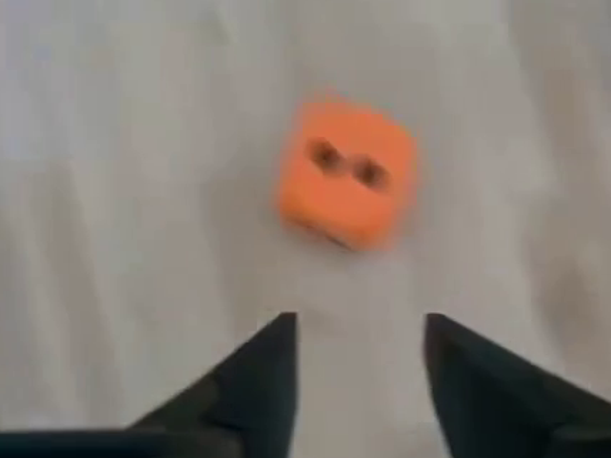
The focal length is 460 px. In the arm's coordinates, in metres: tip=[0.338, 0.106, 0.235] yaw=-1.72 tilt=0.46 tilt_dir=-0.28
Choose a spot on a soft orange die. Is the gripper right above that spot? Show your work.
Soft orange die: at (346, 191)
Where the gripper would land: (316, 313)
Offset right in the picture ≈ 0.016 m
Offset up in the picture ≈ 0.080 m
Picture right, in the arm's axes = (cos(yaw), sin(yaw)) = (cos(-1.72), sin(-1.72)) = (-0.149, -0.989)
Picture up, in the arm's axes = (-sin(yaw), cos(yaw)) = (0.989, -0.149)
Move = offset right × picture right + offset up × picture up = 0.016 × (-0.149, -0.989) + 0.080 × (0.989, -0.149) = (0.077, -0.028) m
Target = tip + move = (0.338, 0.106) + (0.077, -0.028) = (0.415, 0.078) m
Distance to move = √(0.077² + (-0.028)²) = 0.082 m
Lined up (within 0.02 m)? 0.082 ≥ 0.02, so no
